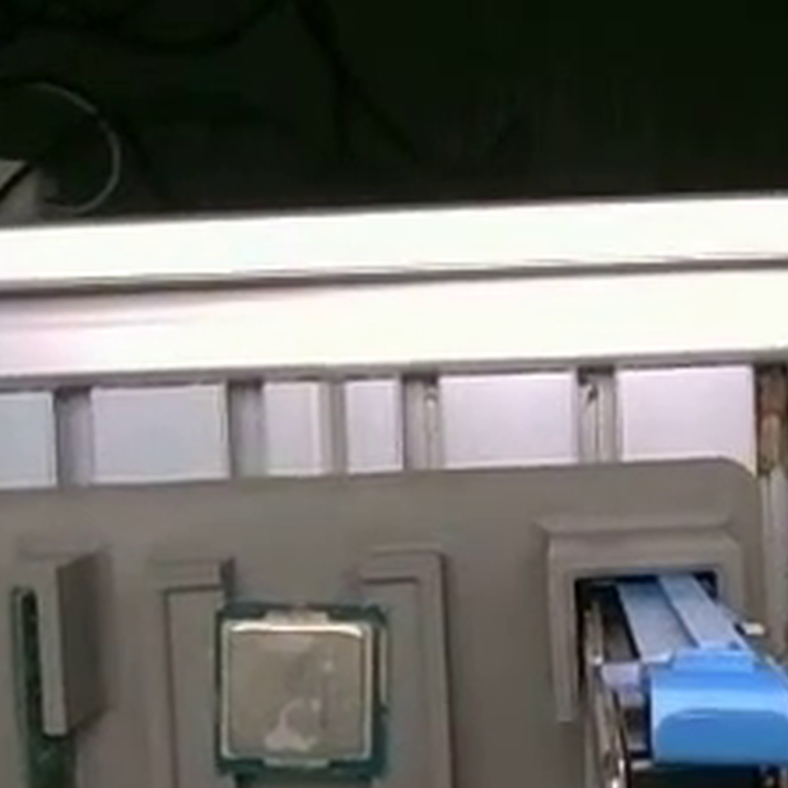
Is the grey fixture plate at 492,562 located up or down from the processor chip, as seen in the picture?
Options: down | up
up
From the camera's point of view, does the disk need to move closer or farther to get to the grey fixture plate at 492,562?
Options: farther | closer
farther
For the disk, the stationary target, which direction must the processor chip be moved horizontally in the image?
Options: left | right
right
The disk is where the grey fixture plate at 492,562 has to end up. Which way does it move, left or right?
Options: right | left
right
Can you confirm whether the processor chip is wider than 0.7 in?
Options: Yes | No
Yes
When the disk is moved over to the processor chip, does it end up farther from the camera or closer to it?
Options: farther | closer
farther
